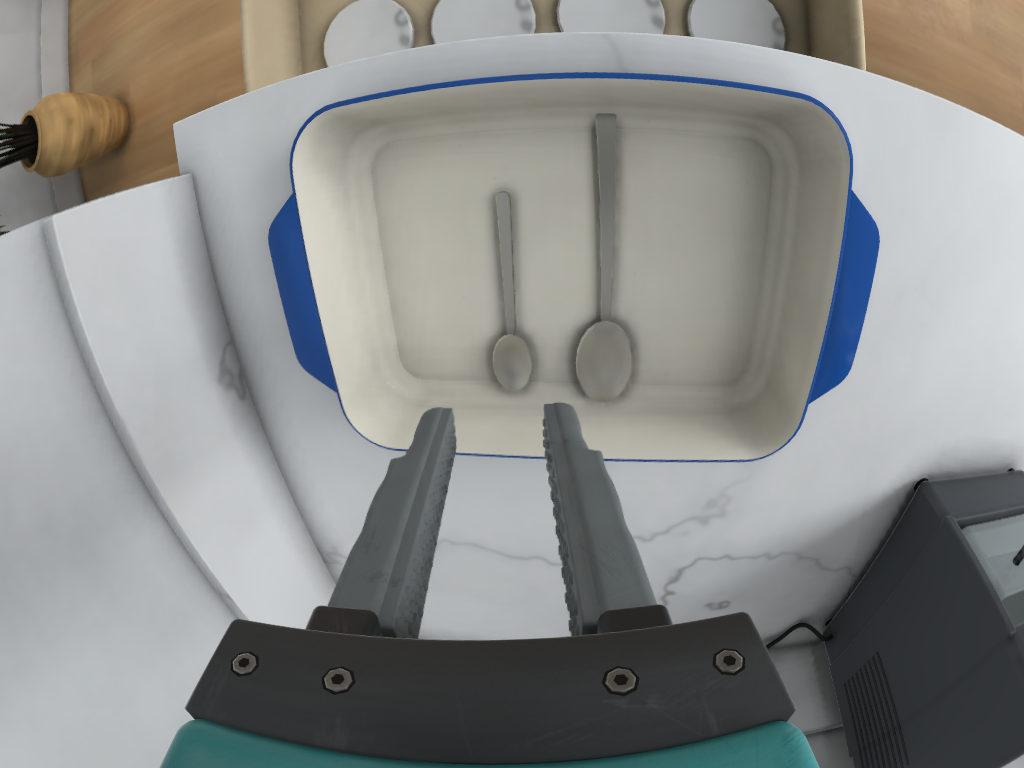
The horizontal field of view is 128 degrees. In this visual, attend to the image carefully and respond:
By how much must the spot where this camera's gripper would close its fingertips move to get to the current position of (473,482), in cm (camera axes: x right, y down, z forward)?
(-2.8, 6.9, 21.8)

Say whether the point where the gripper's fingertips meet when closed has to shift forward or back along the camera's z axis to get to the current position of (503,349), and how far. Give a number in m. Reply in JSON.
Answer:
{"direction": "forward", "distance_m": 0.138}

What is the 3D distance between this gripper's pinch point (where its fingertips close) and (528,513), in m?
0.249

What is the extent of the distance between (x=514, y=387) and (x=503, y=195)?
0.130m

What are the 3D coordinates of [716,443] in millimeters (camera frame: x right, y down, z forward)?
(133, 39, 275)

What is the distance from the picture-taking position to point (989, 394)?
0.261m

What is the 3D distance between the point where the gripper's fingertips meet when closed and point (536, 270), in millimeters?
142

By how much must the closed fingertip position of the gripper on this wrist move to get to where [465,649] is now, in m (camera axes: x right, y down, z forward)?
(-0.002, 0.021, -0.112)

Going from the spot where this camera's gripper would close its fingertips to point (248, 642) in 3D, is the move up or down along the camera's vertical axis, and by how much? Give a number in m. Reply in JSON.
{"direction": "down", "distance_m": 0.023}

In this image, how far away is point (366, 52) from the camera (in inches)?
13.36

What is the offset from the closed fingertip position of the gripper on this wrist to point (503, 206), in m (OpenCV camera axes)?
(0.000, -0.121, 0.089)

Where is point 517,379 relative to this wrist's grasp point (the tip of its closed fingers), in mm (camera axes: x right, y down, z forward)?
(9, -19, 148)

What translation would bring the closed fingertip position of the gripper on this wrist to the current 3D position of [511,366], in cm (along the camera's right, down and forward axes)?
(0.4, -2.8, 14.6)

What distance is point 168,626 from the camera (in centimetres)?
26.2

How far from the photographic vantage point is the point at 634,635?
56 mm

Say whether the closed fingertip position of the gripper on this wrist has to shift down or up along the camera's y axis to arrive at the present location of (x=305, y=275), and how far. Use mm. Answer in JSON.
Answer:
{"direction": "up", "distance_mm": 79}

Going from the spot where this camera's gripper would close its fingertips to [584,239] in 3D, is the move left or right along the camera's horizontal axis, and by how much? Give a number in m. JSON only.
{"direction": "right", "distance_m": 0.048}

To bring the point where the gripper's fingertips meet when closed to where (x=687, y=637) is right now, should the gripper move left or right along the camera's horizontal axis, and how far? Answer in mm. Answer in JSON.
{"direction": "right", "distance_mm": 29}
